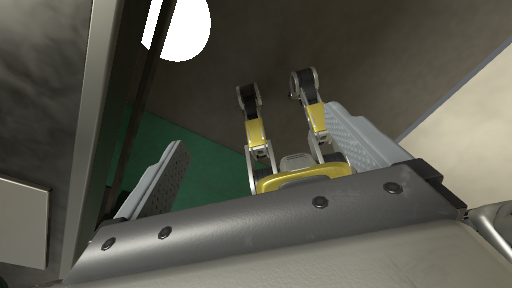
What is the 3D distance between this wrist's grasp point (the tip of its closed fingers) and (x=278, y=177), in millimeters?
436

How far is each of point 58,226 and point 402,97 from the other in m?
1.890

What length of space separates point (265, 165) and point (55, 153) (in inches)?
49.95

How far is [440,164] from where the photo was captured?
4.030 ft

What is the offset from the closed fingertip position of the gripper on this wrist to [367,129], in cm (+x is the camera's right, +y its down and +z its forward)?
(6.1, 0.1, -5.1)

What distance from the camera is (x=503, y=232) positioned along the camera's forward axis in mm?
221

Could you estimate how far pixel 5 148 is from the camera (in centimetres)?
47.3

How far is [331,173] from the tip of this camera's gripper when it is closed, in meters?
0.471

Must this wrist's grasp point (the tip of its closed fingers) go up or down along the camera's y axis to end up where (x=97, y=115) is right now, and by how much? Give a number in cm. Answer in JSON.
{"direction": "up", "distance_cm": 5.6}

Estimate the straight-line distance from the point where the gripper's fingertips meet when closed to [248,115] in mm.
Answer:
637

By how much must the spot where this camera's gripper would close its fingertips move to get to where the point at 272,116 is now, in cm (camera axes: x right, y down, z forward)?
(12.0, -18.7, 122.5)

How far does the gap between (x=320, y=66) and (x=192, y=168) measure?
1213 millimetres

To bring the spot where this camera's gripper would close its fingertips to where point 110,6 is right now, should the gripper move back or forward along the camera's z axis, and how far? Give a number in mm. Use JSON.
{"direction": "forward", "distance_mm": 179}

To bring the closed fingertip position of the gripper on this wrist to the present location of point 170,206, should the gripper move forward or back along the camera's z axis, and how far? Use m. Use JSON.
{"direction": "back", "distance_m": 0.034}

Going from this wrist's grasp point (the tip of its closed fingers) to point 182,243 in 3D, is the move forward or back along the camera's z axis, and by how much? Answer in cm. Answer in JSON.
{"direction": "back", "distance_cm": 9.4}

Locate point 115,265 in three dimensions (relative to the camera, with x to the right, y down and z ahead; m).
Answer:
(-0.042, 0.036, 0.058)

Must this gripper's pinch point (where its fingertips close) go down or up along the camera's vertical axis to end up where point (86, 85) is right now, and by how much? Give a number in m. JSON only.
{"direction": "up", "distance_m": 0.112}

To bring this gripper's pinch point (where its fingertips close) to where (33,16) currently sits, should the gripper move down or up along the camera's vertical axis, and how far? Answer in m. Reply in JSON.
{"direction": "up", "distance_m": 0.212}

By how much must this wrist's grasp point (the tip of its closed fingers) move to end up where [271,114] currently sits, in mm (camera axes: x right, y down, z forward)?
(112, -200, 1216)

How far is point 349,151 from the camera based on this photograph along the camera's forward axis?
111mm
